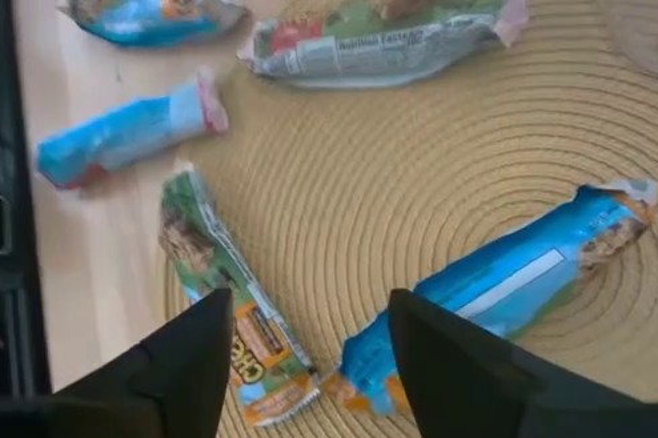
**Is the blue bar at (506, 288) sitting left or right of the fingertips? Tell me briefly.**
The blue bar at (506, 288) lies to the gripper's right.

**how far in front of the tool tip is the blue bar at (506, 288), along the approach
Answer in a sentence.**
Along the gripper's pointing direction, the blue bar at (506, 288) lies ahead of the fingertips by 35 millimeters.

